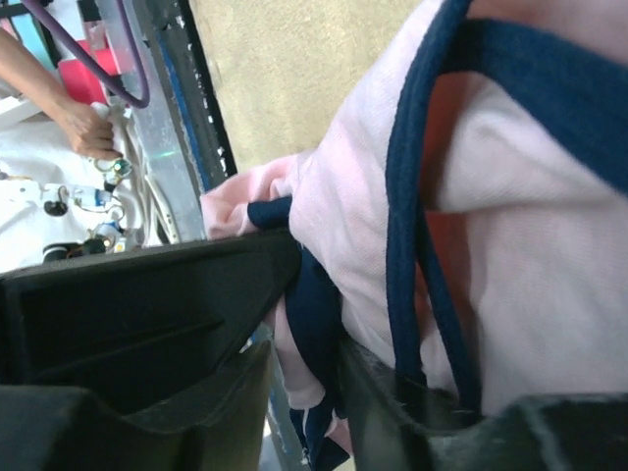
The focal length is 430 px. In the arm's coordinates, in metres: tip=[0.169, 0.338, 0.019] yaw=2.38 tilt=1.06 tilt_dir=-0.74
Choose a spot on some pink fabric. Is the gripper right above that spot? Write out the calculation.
Pink fabric: pixel (584, 282)
Where the gripper would land: (303, 345)
Gap right in the image ≈ 0.057 m
Gap up in the image ≈ 0.081 m
Image right, in the arm's axes = (cos(yaw), sin(yaw)) = (cos(2.38), sin(2.38)) = (-0.724, 0.690)
Image up, in the arm's axes = (-sin(yaw), cos(yaw)) = (-0.690, -0.724)
Move = gap right × image right + gap up × image up = 0.057 × (-0.724, 0.690) + 0.081 × (-0.690, -0.724) = (-0.097, -0.019) m
New position = tip + move = (0.169, 0.338) + (-0.097, -0.019) = (0.072, 0.319) m
Distance to move = √((-0.097)² + (-0.019)²) = 0.099 m
Lined up (within 0.02 m)? 0.099 ≥ 0.02, so no
